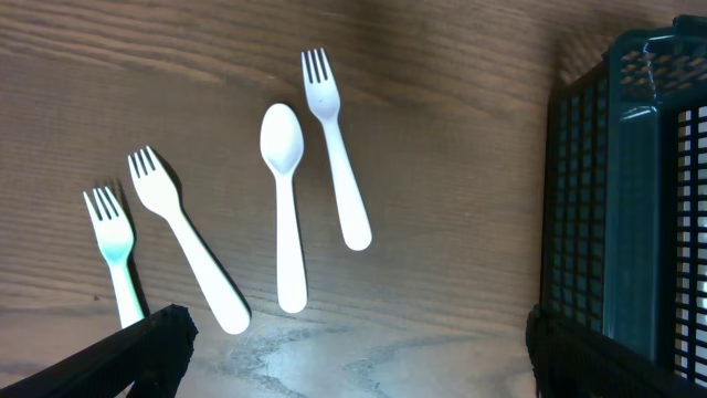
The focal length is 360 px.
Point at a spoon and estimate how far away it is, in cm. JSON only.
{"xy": [281, 131], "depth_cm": 27.8}
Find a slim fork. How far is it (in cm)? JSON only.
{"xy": [320, 84], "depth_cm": 28.6}
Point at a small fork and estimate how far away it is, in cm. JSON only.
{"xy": [156, 188], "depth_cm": 27.0}
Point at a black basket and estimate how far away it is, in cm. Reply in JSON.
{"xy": [632, 144], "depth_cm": 30.5}
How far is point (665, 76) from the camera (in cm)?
26.3
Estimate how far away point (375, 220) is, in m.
0.290
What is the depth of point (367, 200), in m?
0.290
